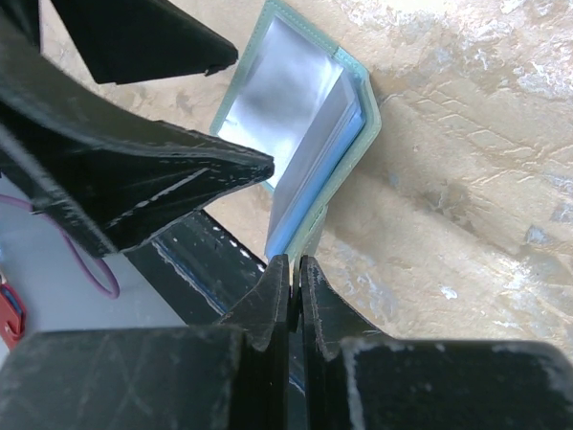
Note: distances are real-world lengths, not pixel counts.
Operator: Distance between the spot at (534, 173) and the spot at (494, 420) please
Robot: Around 0.174 m.
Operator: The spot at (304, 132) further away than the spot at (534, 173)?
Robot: Yes.
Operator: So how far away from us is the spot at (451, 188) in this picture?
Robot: Around 0.192 m.
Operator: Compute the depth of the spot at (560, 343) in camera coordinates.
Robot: Around 0.175 m.
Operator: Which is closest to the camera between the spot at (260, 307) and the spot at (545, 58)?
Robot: The spot at (260, 307).
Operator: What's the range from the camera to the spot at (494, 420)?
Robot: Around 0.029 m.
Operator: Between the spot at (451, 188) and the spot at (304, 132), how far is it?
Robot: Around 0.094 m.
